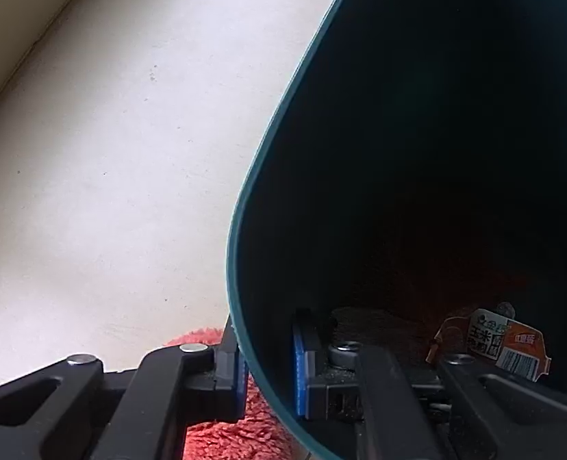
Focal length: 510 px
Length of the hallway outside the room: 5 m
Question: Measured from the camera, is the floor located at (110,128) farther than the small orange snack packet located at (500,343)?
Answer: Yes.

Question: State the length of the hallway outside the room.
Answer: 5 m

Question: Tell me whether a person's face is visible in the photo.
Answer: No, there isn't one.

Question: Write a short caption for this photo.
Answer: Gripper at the rim of a dark bin

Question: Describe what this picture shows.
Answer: A black gripper straddles the rim of a dark teal container with a small orange and white wrapper inside, while a fuzzy red cloth lies on the pale floor outside.

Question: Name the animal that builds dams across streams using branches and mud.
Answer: The beaver builds dams from branches and mud.

